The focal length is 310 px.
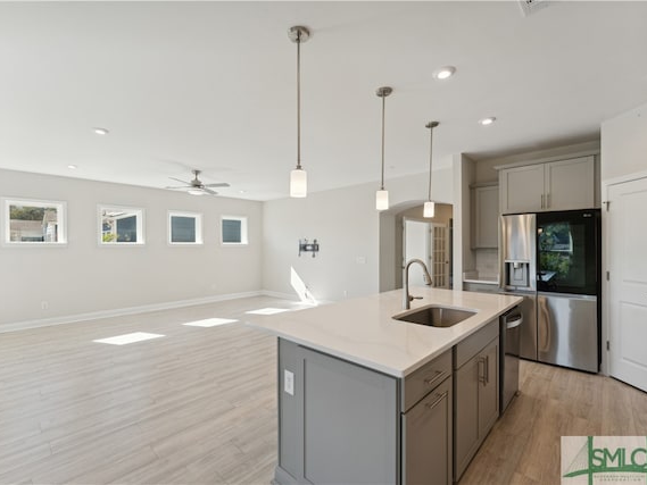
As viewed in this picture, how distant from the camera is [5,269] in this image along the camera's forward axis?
16.4 feet

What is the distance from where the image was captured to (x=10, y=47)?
198 centimetres

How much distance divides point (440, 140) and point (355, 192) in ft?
9.73

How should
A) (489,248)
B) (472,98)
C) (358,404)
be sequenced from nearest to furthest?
(358,404) → (472,98) → (489,248)

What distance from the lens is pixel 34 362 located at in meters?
3.65

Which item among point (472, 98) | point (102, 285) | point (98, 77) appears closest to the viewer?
point (98, 77)

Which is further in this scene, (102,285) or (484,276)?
(102,285)

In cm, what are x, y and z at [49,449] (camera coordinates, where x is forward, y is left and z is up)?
(212, 193, -146)

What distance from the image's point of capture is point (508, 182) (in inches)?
168

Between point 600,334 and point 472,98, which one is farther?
point 600,334

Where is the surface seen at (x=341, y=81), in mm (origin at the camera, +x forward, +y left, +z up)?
(2504, -144, 1305)

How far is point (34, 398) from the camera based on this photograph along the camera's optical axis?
281 centimetres

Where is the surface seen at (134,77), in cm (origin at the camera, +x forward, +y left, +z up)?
(239, 149, 130)

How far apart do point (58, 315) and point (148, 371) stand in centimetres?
357

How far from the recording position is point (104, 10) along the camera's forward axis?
5.60ft

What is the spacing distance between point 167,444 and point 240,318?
3.86m

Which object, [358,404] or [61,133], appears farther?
[61,133]

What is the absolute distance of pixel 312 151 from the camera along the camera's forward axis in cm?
440

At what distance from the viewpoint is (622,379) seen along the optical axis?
328 cm

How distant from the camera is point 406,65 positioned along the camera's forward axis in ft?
7.56

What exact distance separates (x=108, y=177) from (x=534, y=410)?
716 centimetres

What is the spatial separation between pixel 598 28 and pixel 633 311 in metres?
2.76

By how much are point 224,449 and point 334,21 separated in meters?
2.89
